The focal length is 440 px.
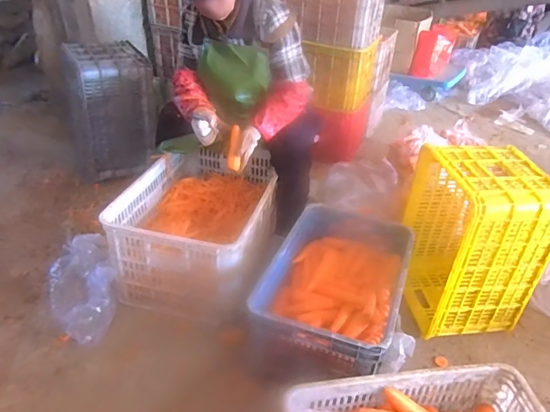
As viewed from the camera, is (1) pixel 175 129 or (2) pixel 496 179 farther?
(1) pixel 175 129

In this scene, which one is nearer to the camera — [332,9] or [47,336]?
[47,336]

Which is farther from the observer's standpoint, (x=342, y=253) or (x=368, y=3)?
(x=368, y=3)

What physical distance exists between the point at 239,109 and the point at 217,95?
0.102m

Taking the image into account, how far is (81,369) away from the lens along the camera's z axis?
127.0 cm

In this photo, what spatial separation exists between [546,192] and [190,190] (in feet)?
3.756

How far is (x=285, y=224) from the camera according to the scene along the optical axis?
1.536m

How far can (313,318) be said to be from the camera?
122.8 cm

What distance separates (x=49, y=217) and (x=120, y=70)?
637mm

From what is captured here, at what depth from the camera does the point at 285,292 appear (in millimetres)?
1316

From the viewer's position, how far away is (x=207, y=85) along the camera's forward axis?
1.620 meters

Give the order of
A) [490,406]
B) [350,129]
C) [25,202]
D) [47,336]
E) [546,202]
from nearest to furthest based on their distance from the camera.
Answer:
1. [490,406]
2. [546,202]
3. [47,336]
4. [25,202]
5. [350,129]

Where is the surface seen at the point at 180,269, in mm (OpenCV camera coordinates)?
(-280, 191, 1346)

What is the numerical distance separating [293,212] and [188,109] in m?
0.513

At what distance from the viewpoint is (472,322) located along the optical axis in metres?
1.346

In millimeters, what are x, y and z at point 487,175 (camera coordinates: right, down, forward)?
(599, -87, 1208)

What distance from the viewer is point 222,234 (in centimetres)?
160.7

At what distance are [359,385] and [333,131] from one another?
146.4 cm

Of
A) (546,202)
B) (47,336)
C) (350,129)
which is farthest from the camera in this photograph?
(350,129)

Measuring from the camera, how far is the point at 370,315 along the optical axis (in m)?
1.236

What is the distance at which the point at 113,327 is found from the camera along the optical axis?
1349 millimetres

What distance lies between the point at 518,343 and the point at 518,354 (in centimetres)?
3.6

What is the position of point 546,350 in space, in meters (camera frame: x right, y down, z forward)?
(0.844, 0.450, 1.316)
